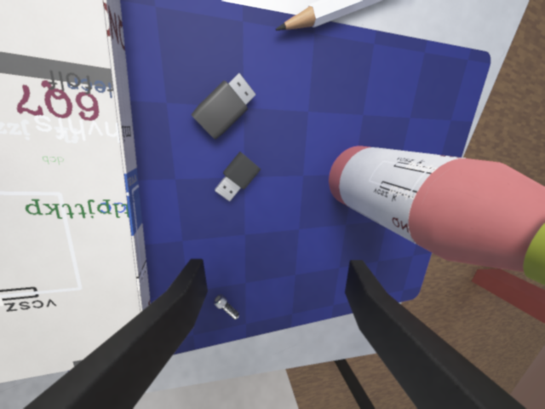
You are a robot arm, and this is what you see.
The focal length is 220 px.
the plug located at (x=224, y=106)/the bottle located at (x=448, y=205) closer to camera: The bottle.
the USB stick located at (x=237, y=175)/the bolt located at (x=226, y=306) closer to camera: The USB stick.
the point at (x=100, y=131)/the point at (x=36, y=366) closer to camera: The point at (x=100, y=131).
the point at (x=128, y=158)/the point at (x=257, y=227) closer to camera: The point at (x=128, y=158).
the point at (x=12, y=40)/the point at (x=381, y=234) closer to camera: The point at (x=12, y=40).
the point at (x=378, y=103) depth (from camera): 6.3 inches.
